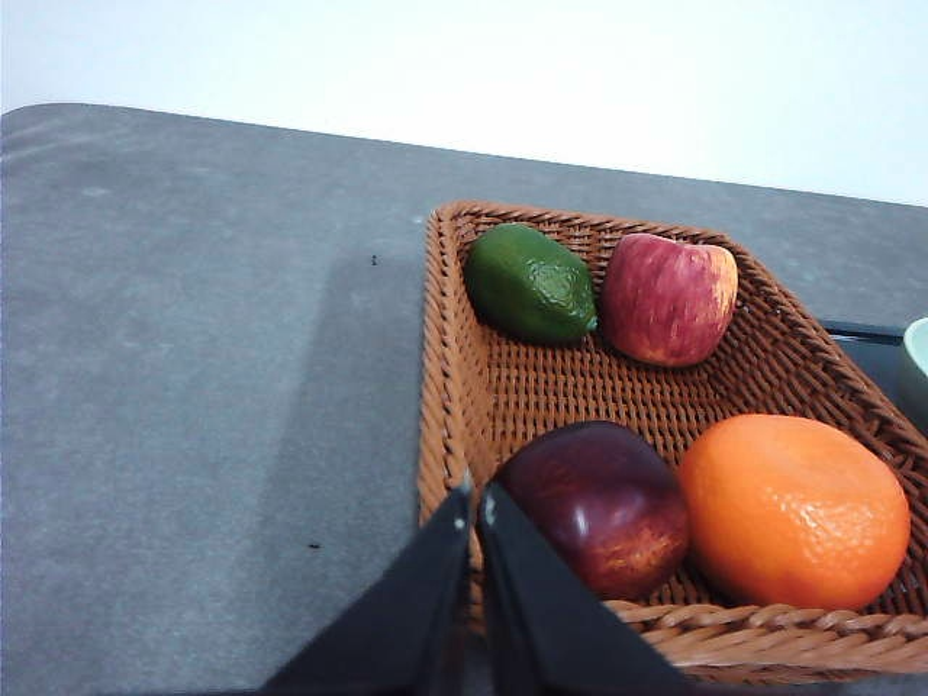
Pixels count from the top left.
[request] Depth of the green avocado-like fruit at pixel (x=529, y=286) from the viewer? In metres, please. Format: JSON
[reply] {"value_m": 0.35}
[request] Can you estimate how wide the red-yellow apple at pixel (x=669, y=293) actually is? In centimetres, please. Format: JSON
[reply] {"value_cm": 7}
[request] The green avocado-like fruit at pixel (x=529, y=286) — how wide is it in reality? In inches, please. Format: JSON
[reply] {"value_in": 3}
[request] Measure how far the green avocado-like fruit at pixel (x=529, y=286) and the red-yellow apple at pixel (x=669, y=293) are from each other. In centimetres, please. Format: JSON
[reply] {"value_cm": 7}
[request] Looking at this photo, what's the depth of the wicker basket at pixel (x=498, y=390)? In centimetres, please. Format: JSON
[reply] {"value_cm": 34}
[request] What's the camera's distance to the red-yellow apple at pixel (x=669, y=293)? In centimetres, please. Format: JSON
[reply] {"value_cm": 34}
